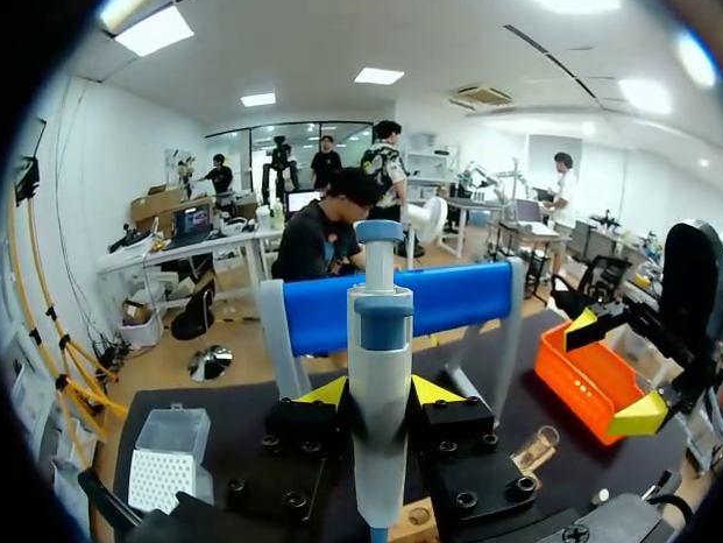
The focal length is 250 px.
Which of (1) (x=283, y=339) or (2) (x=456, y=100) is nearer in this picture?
(1) (x=283, y=339)

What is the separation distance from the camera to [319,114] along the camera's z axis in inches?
185.16

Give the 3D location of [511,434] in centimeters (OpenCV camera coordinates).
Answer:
(24.9, 27.1, 29.0)

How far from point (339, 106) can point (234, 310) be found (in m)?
4.62

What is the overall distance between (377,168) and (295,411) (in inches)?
85.02

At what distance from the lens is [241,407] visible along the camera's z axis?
0.36m

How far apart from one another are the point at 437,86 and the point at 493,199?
202.5cm

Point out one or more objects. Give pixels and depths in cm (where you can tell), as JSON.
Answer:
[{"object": "orange tray", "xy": [586, 385]}, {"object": "pipette", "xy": [380, 345], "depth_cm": 7.5}, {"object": "white tip box", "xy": [169, 459]}]

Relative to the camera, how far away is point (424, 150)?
4237 millimetres

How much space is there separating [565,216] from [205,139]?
6.61 m

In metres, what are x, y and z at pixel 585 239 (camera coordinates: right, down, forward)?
(4.153, -0.691, 3.195)

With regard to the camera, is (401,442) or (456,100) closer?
(401,442)

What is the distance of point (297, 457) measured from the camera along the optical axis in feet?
0.19

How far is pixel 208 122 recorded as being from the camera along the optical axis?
154.96 inches

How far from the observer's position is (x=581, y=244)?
3311mm

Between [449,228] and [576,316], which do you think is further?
[449,228]

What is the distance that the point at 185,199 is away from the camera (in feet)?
11.20

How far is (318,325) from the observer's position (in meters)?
0.23
